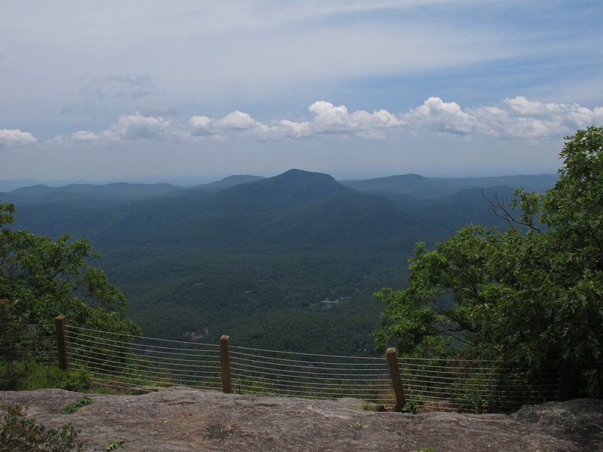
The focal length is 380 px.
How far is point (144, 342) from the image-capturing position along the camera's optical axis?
6525 cm

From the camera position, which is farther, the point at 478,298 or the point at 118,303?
the point at 118,303

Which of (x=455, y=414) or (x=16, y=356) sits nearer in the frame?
(x=455, y=414)

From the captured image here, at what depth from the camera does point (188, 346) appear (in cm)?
7062

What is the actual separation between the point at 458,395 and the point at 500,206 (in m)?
5.33

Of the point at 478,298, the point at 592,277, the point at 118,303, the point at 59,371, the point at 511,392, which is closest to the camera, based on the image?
the point at 592,277

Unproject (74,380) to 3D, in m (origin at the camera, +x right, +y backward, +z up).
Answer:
(-4.59, -7.73, -3.12)

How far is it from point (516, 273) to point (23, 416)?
7745 millimetres

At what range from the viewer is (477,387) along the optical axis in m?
6.94

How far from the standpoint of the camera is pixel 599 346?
5301mm

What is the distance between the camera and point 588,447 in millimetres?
5012

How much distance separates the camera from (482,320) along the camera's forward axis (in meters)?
7.79

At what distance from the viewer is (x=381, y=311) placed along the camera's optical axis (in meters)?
14.1

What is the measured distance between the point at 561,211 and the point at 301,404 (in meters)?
5.50

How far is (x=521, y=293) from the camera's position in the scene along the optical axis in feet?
19.5

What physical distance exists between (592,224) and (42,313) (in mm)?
15007

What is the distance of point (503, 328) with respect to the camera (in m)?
6.46

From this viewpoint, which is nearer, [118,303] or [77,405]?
[77,405]

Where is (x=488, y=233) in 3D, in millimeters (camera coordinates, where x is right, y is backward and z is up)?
(6378, -13055, -271)

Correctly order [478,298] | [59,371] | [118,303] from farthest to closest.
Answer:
[118,303] > [478,298] > [59,371]

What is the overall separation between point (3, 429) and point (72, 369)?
491 centimetres

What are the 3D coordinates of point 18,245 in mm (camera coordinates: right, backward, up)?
(-10870, -14664, -767)

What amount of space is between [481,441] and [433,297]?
28.6 ft
